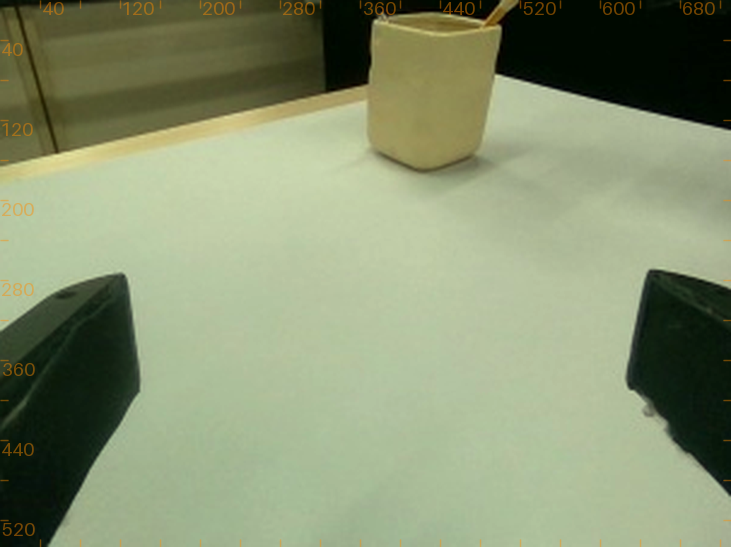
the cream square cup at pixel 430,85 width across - 97 millimeters.
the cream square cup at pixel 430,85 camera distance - 393 millimeters.
